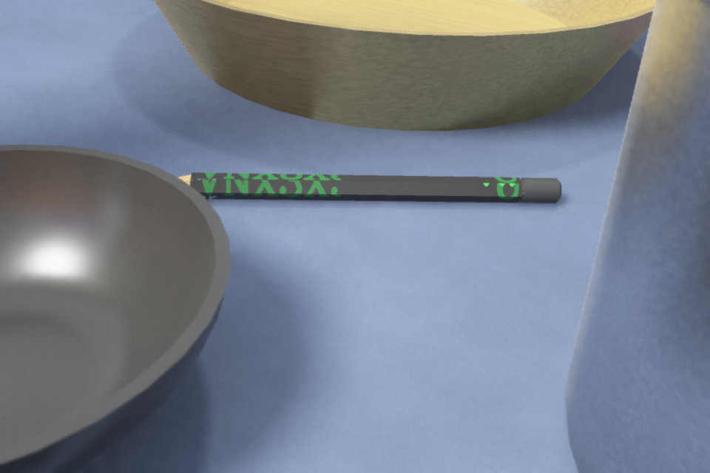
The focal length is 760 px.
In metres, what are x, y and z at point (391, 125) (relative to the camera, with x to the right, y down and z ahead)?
(0.014, -0.041, 0.281)

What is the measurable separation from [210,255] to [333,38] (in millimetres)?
111

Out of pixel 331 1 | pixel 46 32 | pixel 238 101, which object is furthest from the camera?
pixel 331 1

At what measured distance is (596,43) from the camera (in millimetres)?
266

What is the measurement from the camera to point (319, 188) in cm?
23.4

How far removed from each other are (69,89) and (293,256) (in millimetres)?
146

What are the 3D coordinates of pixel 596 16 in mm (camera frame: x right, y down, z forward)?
(117, -107, 367)

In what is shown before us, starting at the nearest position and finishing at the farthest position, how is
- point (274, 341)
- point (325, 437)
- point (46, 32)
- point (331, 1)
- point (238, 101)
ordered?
point (325, 437)
point (274, 341)
point (238, 101)
point (46, 32)
point (331, 1)

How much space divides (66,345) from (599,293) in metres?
0.117

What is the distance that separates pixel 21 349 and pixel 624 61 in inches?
11.62

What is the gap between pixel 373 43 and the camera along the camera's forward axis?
0.802 feet

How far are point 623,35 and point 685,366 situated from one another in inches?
7.55

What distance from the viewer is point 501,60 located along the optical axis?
9.98 inches

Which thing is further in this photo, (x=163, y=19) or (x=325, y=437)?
(x=163, y=19)

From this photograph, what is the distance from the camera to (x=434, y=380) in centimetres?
17.4

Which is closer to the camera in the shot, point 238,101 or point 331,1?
point 238,101

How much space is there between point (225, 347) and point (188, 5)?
0.141 metres

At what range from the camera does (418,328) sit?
0.190 metres

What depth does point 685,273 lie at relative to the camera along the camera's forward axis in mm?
110

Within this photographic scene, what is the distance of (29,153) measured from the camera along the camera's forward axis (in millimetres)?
188

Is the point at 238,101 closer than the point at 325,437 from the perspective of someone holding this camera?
No

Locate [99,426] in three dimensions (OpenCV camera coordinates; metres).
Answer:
(-0.040, 0.030, 0.118)

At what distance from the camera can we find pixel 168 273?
6.96 inches
